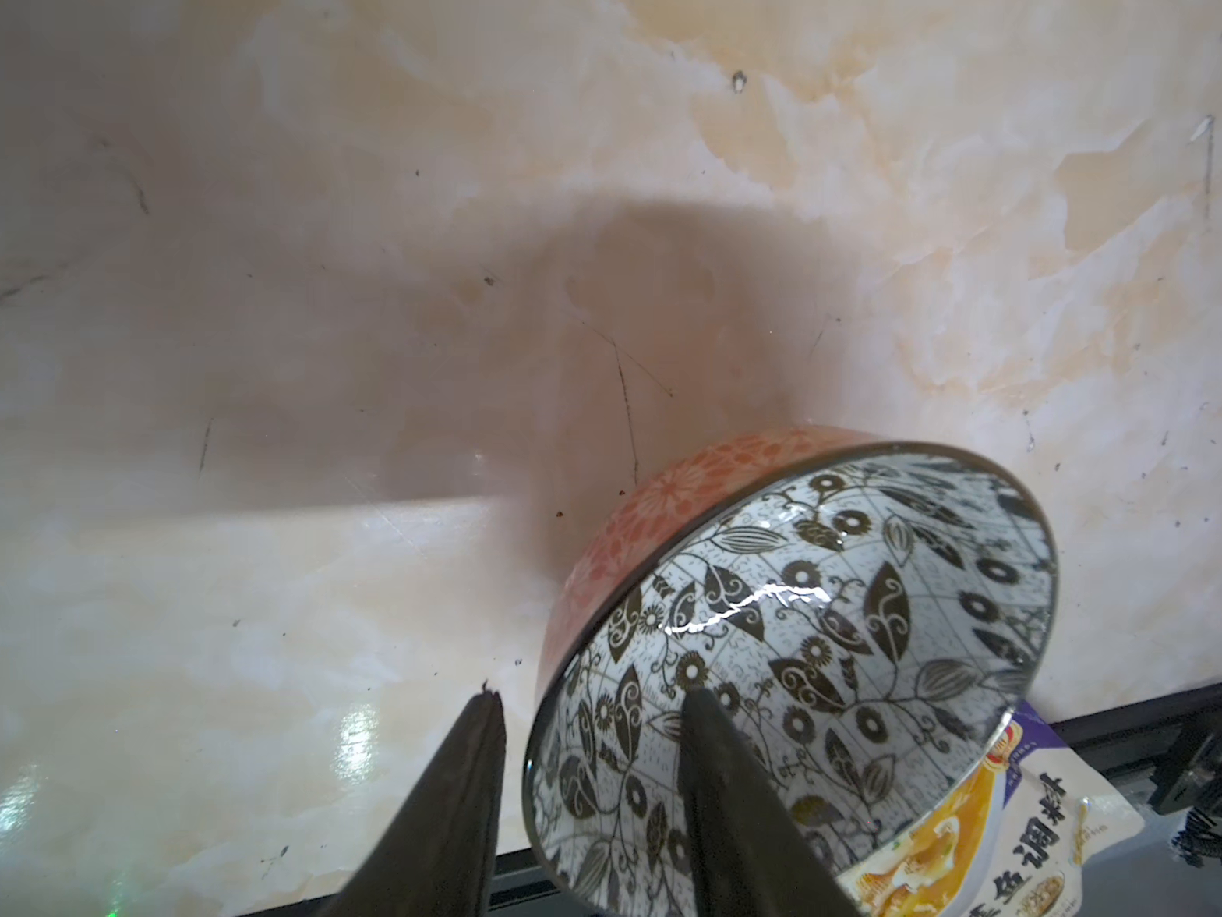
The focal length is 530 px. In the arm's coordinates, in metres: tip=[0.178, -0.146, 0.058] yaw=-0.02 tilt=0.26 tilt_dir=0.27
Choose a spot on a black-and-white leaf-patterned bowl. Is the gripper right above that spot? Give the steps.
Black-and-white leaf-patterned bowl: pixel (802, 629)
Going straight down, the gripper lands at: (532, 549)
Offset right in the image ≈ 0.071 m
Offset up in the image ≈ -0.023 m
Image right, in the arm's axes = (cos(yaw), sin(yaw)) = (cos(-0.02), sin(-0.02)) = (1.000, -0.020)
Image up, in the arm's axes = (-sin(yaw), cos(yaw)) = (0.020, 1.000)
Move = offset right × image right + offset up × image up = 0.071 × (1.000, -0.020) + (-0.023) × (0.020, 1.000) = (0.071, -0.024) m
New position = tip + move = (0.178, -0.146) + (0.071, -0.024) = (0.249, -0.170) m
Distance to move = √(0.071² + (-0.024)²) = 0.075 m
Lined up (within 0.02 m)? 0.075 ≥ 0.02, so no
